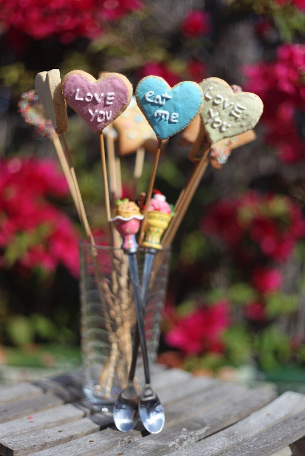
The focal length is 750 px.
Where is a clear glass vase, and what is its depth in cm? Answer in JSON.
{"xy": [115, 318], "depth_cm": 65.7}
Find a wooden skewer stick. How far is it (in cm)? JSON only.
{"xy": [112, 180], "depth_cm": 69.8}
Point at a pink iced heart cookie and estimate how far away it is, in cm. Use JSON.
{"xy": [96, 97], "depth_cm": 58.8}
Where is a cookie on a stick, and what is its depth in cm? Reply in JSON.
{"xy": [60, 126], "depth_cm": 61.1}
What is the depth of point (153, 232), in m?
0.625
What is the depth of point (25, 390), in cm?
70.4
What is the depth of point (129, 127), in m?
0.709
